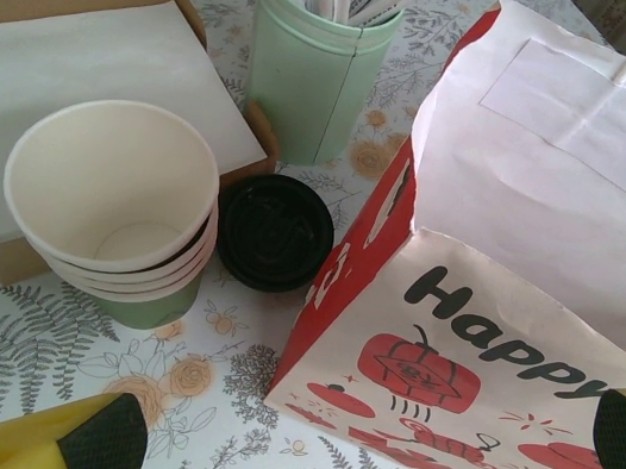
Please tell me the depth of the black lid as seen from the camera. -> 37.2 centimeters
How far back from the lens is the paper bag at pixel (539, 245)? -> 26.9 centimeters
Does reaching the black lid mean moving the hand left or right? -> left
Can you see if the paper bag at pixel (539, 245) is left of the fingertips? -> no
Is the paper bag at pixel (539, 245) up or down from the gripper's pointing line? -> down
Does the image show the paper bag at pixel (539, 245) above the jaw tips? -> yes
